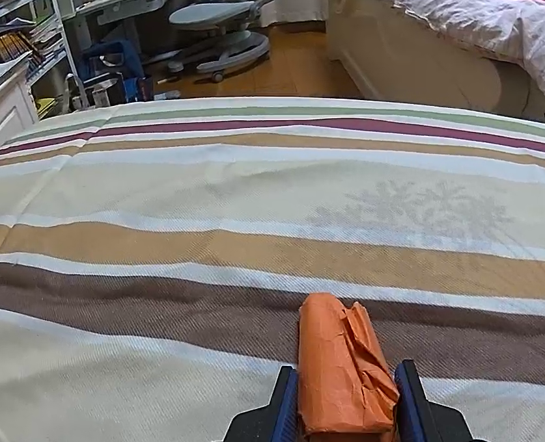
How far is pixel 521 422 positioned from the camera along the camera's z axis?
93 millimetres

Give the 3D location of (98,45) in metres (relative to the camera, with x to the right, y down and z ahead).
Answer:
(-0.831, -0.830, 1.609)

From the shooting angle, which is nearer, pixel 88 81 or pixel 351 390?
pixel 351 390

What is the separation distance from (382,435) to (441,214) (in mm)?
107

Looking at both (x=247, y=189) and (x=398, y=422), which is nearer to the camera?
(x=398, y=422)

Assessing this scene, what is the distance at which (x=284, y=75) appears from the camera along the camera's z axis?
6.342 feet

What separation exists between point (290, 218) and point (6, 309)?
147 millimetres

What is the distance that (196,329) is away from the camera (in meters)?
0.140

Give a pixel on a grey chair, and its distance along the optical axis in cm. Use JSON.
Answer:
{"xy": [221, 12], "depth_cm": 183.7}

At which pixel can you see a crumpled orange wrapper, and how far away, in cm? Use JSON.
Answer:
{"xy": [344, 386], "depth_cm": 10.0}

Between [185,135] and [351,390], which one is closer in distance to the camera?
[351,390]

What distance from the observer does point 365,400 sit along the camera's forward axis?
0.095 metres

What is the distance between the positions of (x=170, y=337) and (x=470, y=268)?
11.8 cm

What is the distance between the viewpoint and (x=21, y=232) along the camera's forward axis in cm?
20.5

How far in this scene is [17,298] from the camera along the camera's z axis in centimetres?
16.6

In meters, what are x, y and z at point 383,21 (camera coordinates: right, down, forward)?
(0.329, -0.667, 1.159)

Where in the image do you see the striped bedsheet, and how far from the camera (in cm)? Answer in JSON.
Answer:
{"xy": [146, 259], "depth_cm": 17.1}

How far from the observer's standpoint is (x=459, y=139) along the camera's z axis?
214 mm

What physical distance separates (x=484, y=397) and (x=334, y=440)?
0.168 ft

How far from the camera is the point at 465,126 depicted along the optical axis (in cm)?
22.4
